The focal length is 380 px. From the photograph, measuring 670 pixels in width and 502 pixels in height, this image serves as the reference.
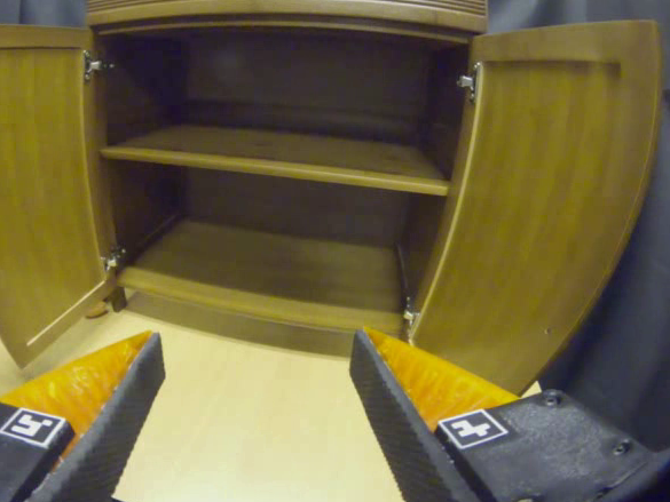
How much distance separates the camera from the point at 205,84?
0.716 meters

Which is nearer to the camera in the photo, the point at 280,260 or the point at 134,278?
the point at 134,278

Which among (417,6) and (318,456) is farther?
(318,456)

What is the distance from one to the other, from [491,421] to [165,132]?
0.721m

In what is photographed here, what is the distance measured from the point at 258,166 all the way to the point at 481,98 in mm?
307

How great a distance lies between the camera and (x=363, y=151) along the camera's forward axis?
0.621 meters

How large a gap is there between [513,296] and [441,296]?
19.6 centimetres

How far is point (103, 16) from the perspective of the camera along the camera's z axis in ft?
1.121

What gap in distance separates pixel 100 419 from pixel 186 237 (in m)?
0.780

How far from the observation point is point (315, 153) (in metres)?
0.559

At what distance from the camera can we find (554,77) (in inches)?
9.23

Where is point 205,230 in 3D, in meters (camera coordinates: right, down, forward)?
(-0.314, -0.053, 0.853)

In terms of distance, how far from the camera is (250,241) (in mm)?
830

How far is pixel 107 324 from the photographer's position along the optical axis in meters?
0.634

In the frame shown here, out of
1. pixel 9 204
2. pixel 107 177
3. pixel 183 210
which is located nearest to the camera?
pixel 9 204

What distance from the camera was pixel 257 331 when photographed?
0.706 metres

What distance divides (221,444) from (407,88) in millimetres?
823

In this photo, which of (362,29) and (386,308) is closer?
(362,29)

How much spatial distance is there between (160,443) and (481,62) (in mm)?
710

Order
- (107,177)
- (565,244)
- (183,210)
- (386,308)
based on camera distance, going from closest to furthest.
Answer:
(565,244)
(107,177)
(386,308)
(183,210)

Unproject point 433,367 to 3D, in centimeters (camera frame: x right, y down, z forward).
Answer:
(3.7, 4.8, 12.4)

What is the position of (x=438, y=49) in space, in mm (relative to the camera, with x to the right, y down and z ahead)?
(200, -379, 531)

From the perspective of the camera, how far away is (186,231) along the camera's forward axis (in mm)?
831
